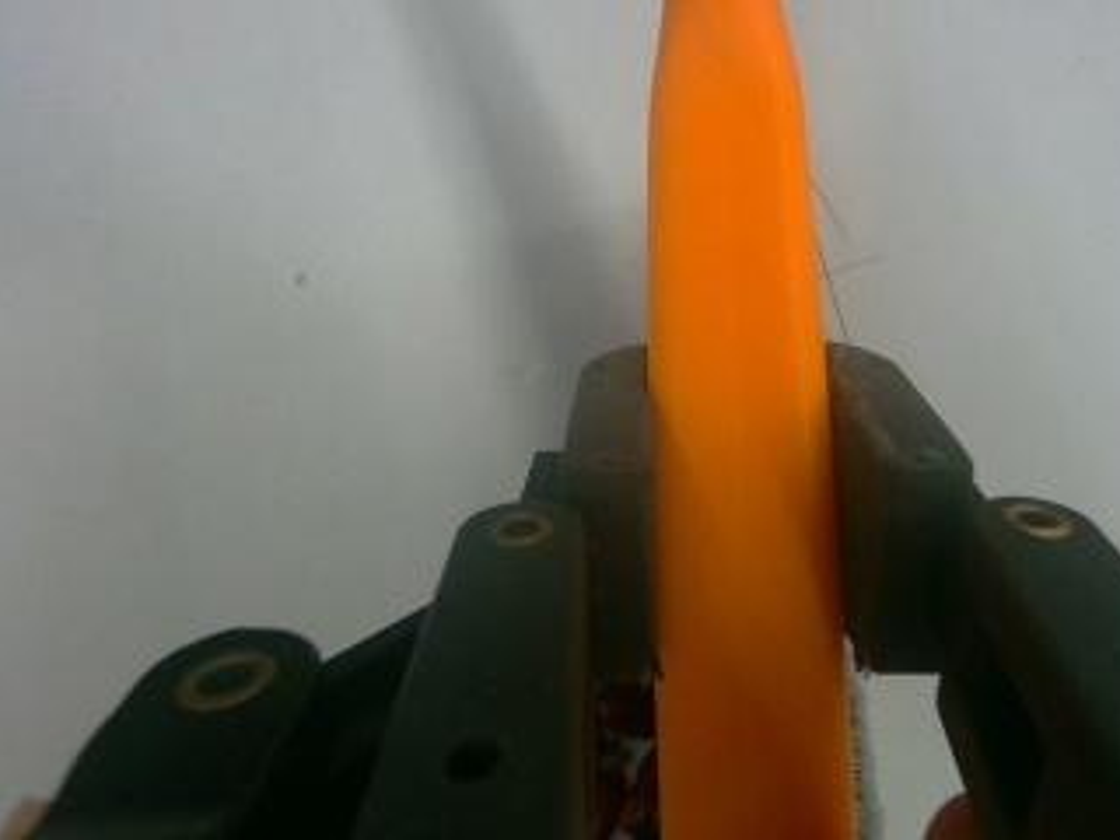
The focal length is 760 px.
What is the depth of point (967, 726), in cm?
7.3
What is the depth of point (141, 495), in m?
0.13
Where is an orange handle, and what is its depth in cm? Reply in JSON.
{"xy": [754, 694], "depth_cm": 8.2}
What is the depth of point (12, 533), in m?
0.12
